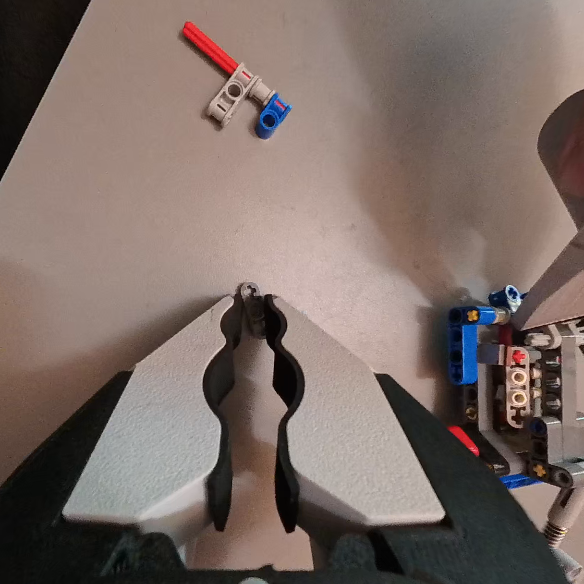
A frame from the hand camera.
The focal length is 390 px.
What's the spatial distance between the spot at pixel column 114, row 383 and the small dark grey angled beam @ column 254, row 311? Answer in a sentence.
The real-world distance between the spot at pixel column 114, row 383 and the small dark grey angled beam @ column 254, row 311 is approximately 8cm.

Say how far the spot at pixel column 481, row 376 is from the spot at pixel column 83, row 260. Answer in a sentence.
Taking depth into account, the spot at pixel column 481, row 376 and the spot at pixel column 83, row 260 are 16cm apart.

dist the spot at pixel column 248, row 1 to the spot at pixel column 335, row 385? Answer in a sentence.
From the spot at pixel column 248, row 1 to the spot at pixel column 335, row 385 it is 15cm.

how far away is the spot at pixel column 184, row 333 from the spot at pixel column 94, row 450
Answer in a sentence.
The distance from the spot at pixel column 94, row 450 to the spot at pixel column 184, row 333 is 4cm.

